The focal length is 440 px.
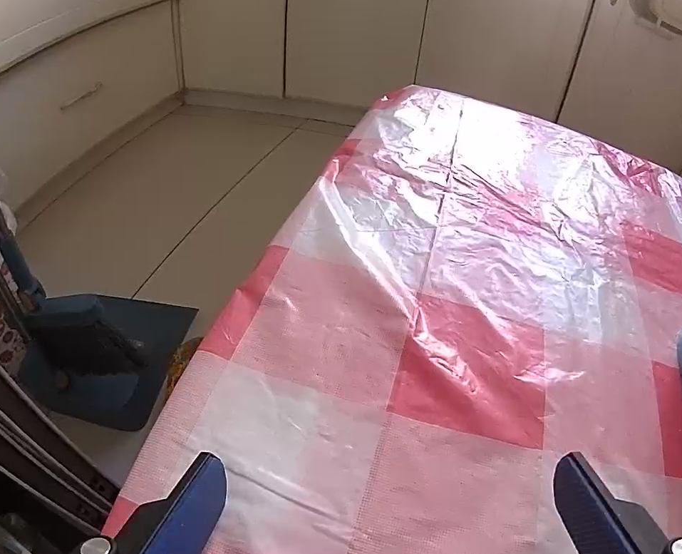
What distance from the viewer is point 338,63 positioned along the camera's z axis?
3.545ft

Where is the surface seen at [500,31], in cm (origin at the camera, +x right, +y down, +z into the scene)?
(35.0, -59.0, 86.7)

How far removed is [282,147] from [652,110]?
94.5cm

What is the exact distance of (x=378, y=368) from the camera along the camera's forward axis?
0.480 feet

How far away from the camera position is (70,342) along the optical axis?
440mm

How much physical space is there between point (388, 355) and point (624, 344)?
107 mm

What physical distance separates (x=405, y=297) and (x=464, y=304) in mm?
24

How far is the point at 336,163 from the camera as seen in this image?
0.776ft

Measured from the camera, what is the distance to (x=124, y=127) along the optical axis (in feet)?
3.681

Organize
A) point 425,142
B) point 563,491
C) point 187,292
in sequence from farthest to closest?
point 187,292 → point 425,142 → point 563,491

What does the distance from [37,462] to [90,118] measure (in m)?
0.967

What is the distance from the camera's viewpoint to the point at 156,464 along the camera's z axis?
115 millimetres

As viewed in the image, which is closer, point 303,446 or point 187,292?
point 303,446

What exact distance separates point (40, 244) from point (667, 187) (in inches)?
44.39

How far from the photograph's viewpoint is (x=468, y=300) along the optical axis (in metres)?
0.172

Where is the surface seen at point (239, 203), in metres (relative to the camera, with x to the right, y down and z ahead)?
(-0.224, -0.165, 0.946)

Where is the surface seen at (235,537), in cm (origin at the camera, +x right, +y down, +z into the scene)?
(-3.1, 7.0, 10.2)

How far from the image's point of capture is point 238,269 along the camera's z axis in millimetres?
803

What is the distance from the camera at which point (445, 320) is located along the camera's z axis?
0.163 m

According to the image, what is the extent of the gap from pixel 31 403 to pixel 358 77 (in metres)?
1.059

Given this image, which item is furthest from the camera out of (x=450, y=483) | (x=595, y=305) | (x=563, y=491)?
(x=595, y=305)

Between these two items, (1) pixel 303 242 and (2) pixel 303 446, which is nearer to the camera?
(2) pixel 303 446
